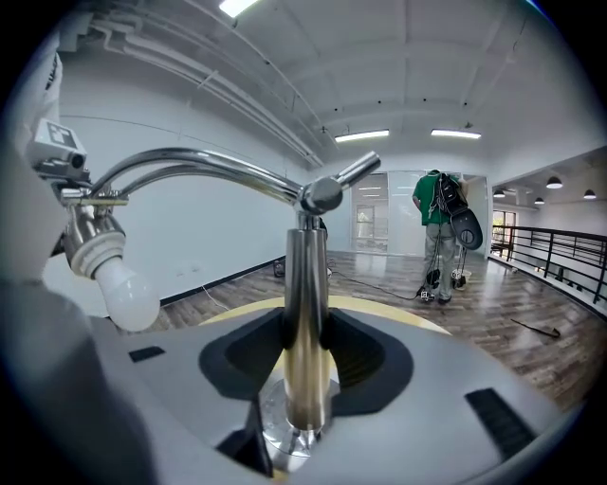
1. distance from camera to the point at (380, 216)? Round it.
approx. 3.9 m
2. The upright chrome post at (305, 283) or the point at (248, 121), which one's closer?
the upright chrome post at (305, 283)
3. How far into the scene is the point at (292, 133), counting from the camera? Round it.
approx. 2.6 m
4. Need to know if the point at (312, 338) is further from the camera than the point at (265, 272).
no
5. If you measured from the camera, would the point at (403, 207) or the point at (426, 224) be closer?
the point at (426, 224)
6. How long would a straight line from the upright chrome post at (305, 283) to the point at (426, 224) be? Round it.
approx. 2.0 m
